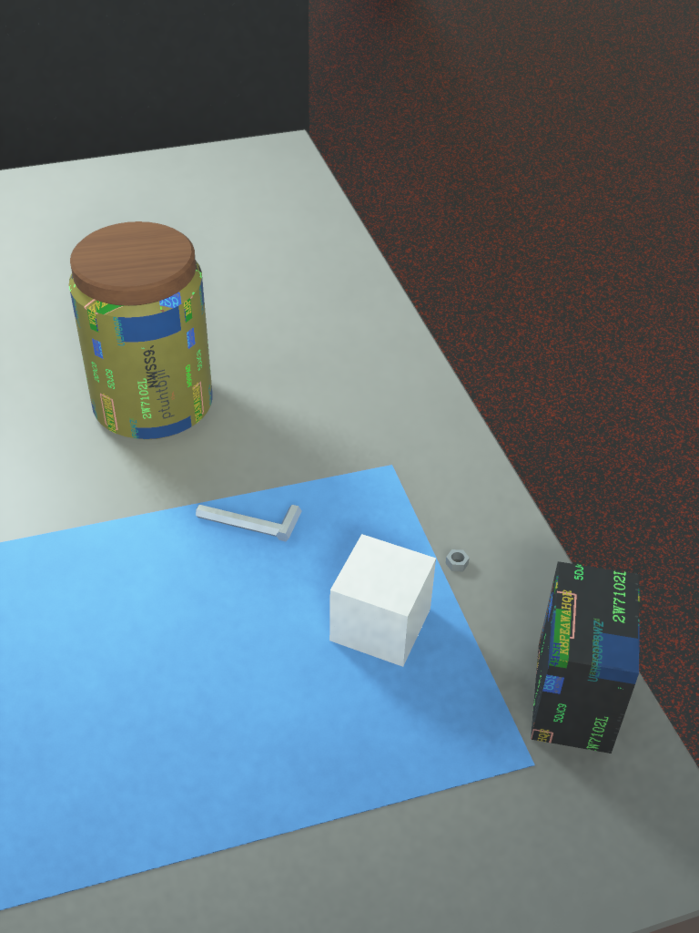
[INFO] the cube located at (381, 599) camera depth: 620 mm.
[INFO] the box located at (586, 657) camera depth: 558 mm.
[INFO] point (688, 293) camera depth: 2056 mm.
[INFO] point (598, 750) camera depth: 605 mm.
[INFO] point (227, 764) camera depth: 596 mm.
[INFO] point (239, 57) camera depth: 2071 mm.
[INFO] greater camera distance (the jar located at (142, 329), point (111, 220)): Point (111, 220).
